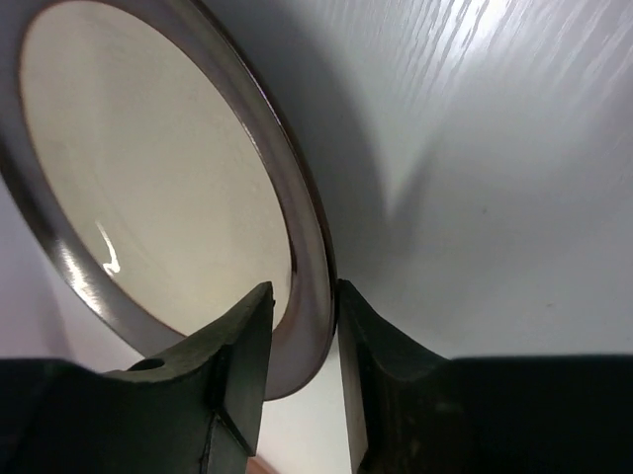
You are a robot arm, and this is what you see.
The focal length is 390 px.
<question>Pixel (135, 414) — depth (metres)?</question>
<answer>approx. 0.045 metres</answer>
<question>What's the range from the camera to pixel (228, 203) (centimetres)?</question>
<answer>approx. 16.1 centimetres</answer>
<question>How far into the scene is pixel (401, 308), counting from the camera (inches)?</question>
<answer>approx. 6.2 inches</answer>
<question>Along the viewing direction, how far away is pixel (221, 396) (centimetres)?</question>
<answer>approx. 7.1 centimetres</answer>
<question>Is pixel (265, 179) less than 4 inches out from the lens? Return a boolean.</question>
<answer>false</answer>
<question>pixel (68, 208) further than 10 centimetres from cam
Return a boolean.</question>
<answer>true</answer>
